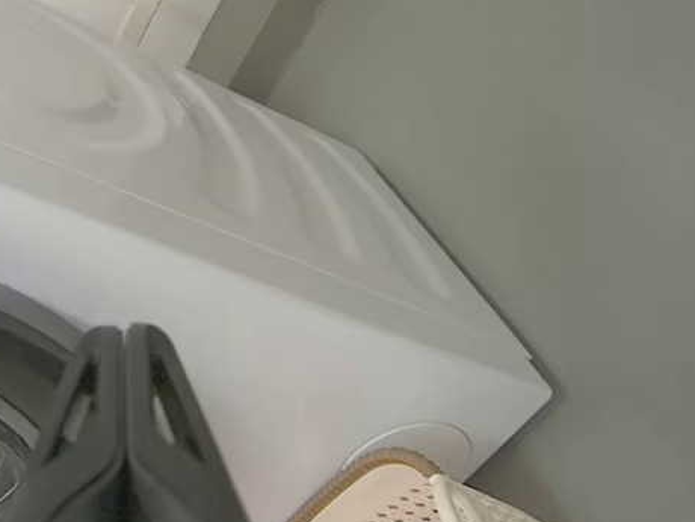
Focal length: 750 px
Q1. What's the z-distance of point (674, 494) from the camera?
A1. Estimated at 0.543 meters.

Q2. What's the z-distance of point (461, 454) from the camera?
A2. Estimated at 0.609 meters.

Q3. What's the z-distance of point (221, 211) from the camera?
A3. Estimated at 0.519 meters.

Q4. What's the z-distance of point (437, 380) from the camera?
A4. Estimated at 0.558 meters.

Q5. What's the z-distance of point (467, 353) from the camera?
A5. Estimated at 0.566 meters.

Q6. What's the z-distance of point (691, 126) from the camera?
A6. Estimated at 0.639 meters.

